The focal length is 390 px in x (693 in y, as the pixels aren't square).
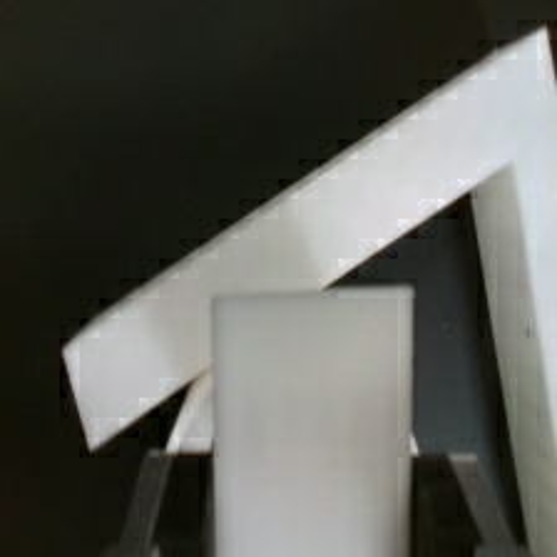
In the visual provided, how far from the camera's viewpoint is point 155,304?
0.125 metres

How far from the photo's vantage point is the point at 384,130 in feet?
0.429

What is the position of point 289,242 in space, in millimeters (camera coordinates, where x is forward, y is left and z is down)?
(129, -2, -6)

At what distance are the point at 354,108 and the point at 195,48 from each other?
0.064m

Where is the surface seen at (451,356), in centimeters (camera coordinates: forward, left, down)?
(17.2, -7.4, 2.0)

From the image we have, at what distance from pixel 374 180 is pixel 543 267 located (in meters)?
0.065

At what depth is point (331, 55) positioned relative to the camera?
6.15 inches

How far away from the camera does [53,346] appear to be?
0.153 meters

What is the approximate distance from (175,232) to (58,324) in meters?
0.049

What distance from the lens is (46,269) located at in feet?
0.494

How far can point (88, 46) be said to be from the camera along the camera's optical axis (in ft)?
0.480

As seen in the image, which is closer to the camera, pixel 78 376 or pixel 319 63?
pixel 78 376

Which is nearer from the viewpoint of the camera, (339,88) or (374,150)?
(374,150)

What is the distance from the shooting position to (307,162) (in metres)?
0.158

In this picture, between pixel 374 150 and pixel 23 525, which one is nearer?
pixel 374 150

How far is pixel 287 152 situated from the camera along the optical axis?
15.7 centimetres

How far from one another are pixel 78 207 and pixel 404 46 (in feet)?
0.434

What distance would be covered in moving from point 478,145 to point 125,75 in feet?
0.420

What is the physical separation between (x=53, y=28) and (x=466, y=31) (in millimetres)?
160

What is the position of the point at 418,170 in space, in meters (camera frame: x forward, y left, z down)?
(0.132, -0.046, -0.020)

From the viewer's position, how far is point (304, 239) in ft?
0.425
